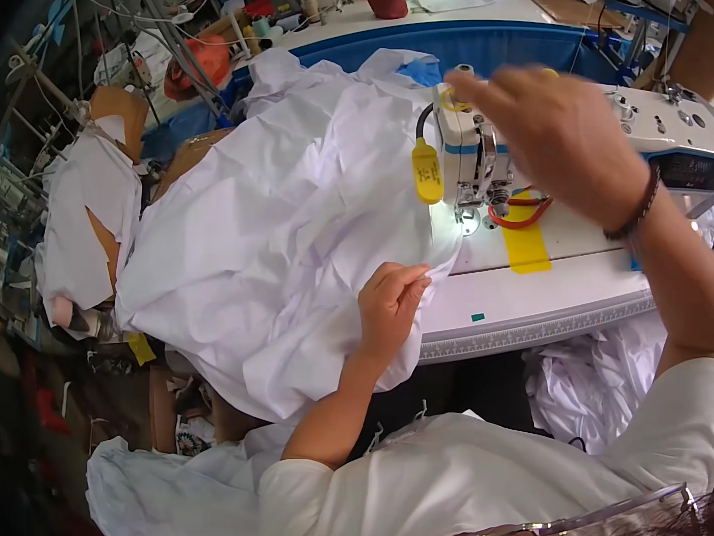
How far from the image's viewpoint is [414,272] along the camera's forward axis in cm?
31.9

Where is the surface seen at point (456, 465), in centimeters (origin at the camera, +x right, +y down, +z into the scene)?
(8.6, 19.2, 24.1)

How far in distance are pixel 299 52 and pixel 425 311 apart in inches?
33.93

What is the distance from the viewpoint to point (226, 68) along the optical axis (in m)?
0.841

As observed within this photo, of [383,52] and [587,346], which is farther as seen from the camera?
[383,52]

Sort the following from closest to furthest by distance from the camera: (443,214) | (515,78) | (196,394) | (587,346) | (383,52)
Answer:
(515,78) → (443,214) → (587,346) → (383,52) → (196,394)

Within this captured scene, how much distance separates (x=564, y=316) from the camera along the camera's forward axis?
0.363 meters

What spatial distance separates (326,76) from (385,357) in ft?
2.118

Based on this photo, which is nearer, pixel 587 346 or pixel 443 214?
pixel 443 214

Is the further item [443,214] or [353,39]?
[353,39]

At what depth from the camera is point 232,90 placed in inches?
33.05

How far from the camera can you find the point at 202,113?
925 millimetres

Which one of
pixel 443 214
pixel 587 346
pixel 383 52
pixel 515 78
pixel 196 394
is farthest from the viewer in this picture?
pixel 196 394

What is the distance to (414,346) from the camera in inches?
14.67

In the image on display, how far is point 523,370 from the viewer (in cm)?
64.3

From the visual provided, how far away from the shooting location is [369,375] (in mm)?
354

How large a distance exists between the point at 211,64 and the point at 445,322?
1.030m

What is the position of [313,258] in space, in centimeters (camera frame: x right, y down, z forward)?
(-6.7, -1.4, 47.2)

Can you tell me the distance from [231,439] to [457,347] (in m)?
0.582

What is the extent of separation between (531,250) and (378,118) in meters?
0.384

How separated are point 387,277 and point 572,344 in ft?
1.772

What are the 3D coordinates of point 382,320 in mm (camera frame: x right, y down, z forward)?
(26, 56, 325)

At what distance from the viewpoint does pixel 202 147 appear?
2.440 ft
